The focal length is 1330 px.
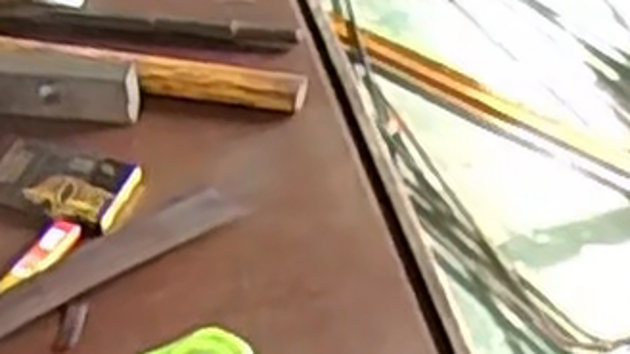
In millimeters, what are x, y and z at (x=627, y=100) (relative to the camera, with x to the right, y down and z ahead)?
(465, -116, 2043)

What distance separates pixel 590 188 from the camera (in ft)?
6.339

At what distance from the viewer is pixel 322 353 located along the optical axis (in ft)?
2.546

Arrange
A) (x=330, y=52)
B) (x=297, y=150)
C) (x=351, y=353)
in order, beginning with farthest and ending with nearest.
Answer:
(x=330, y=52) → (x=297, y=150) → (x=351, y=353)

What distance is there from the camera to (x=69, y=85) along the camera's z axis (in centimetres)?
91.9

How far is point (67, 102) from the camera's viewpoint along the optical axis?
92.8cm

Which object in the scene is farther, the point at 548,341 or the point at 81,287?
the point at 548,341

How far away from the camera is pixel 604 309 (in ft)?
5.744

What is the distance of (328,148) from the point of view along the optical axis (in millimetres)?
897

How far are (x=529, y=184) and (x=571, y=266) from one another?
216mm

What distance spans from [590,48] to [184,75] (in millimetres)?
1321

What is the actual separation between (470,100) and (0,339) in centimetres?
135.5

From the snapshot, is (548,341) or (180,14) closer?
(180,14)

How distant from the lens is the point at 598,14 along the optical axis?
7.124 feet

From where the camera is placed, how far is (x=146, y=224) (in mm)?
842

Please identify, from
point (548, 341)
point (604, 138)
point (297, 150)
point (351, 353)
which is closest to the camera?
point (351, 353)

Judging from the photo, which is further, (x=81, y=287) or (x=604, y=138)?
(x=604, y=138)

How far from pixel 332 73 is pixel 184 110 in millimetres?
113

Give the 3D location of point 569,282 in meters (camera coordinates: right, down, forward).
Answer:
(0.330, 0.136, 1.791)

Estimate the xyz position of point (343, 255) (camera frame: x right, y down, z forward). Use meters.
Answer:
(0.017, 0.048, 0.834)

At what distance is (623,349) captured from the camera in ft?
5.618

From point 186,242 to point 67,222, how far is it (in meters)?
0.078

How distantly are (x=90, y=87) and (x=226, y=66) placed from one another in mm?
97
